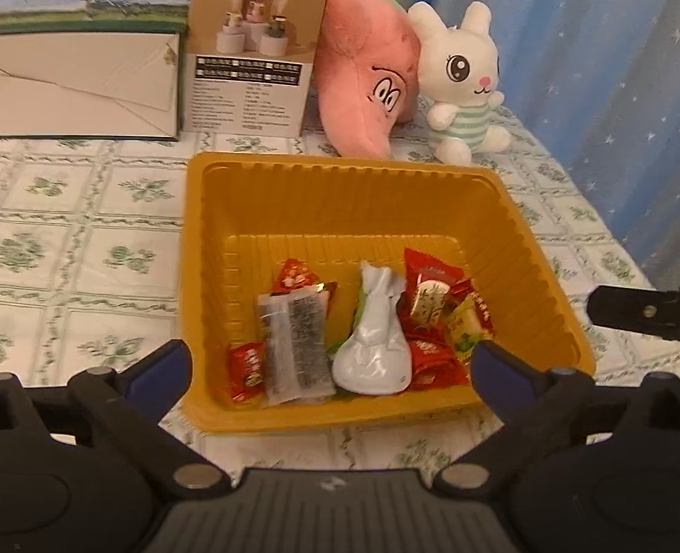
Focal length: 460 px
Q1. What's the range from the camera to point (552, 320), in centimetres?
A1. Approximately 32.1 centimetres.

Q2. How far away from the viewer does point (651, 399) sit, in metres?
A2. Maybe 0.074 metres.

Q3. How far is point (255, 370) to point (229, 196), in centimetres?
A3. The distance is about 14.3 centimetres.

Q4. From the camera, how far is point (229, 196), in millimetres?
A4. That's 348 millimetres.

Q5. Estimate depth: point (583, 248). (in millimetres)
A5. About 477 millimetres from the camera.

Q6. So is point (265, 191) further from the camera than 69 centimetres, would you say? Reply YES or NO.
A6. NO

